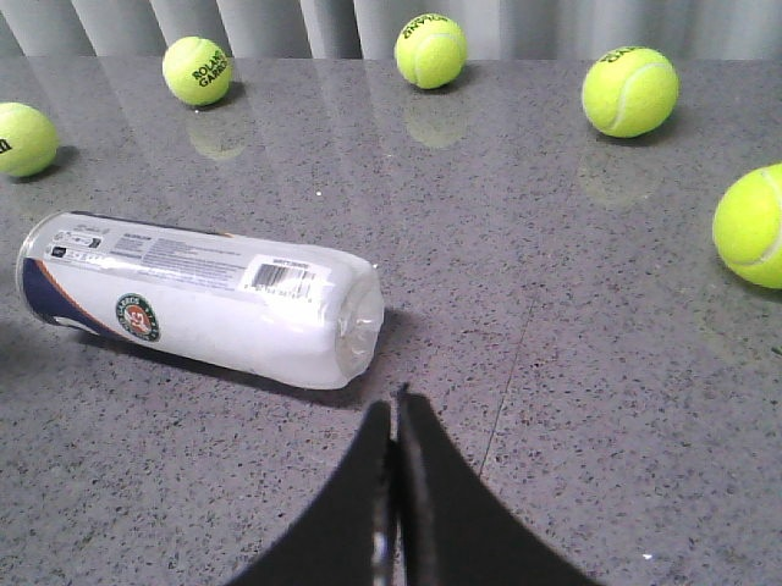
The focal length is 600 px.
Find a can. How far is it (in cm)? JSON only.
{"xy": [286, 311], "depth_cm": 28.0}
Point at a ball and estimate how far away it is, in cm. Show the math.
Location: (631, 86)
Edge pixels: (630, 47), (630, 137)
Apparent size = 137 − 47 = 90 px
True size ≈ 6.2 cm
Distance = focal length × true size / apparent size = 600 × 6.2 / 90 = 41.3 cm
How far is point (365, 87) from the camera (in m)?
0.618
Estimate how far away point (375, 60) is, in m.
0.672
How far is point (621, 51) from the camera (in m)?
0.431
